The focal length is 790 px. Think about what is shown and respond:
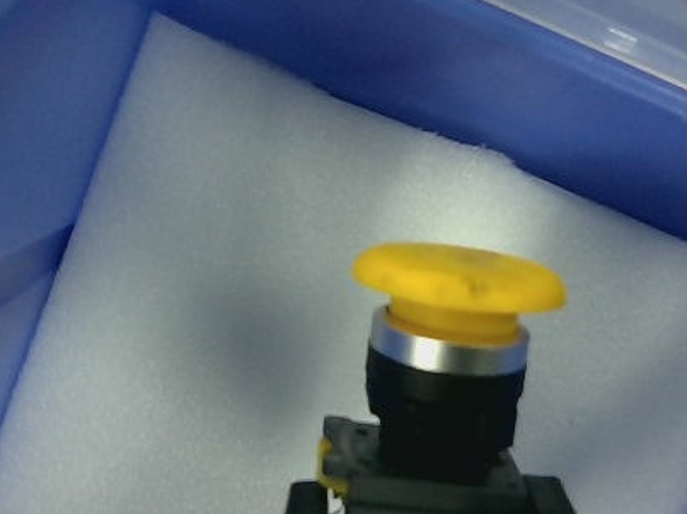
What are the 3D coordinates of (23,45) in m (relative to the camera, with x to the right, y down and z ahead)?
(-0.047, -0.031, 0.116)

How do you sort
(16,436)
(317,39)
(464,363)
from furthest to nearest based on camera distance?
(16,436)
(317,39)
(464,363)

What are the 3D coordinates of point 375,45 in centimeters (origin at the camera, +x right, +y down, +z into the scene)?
(0.7, -4.4, 16.4)

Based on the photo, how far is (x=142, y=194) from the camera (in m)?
0.184

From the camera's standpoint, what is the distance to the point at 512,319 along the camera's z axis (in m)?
0.153

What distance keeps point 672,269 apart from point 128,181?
0.440 ft

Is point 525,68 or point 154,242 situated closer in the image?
point 525,68

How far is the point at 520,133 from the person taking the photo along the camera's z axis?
0.179m

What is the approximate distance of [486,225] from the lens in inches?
7.55

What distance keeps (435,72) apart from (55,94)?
0.076 m

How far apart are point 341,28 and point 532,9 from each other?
0.039m

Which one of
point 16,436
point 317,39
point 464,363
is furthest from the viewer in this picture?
point 16,436

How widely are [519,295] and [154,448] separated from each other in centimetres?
10.1

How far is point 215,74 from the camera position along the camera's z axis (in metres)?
0.181

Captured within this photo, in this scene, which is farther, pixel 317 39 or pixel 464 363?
pixel 317 39

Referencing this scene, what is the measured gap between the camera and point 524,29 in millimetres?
147

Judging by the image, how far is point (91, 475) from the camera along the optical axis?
0.197m

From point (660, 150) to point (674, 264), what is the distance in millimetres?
41

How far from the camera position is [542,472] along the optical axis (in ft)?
0.672

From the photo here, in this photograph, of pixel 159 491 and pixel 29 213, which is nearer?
pixel 29 213

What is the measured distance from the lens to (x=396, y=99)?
183mm

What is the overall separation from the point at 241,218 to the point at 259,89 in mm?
30

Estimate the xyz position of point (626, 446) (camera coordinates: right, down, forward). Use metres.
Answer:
(0.073, 0.049, 0.205)
